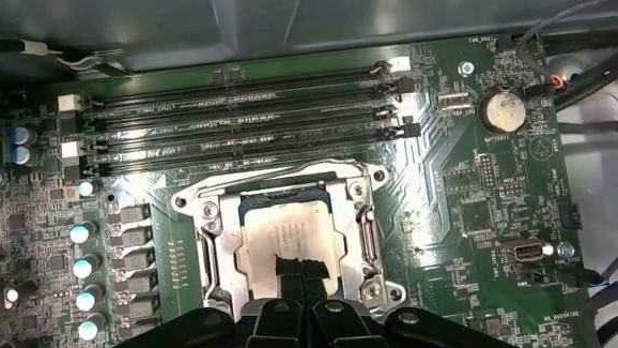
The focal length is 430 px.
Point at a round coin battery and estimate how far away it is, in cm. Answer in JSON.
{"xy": [505, 110], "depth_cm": 20.8}
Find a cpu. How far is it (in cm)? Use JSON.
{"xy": [287, 240], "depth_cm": 19.3}
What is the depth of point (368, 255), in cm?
19.7
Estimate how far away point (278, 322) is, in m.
0.103
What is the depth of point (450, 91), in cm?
21.4
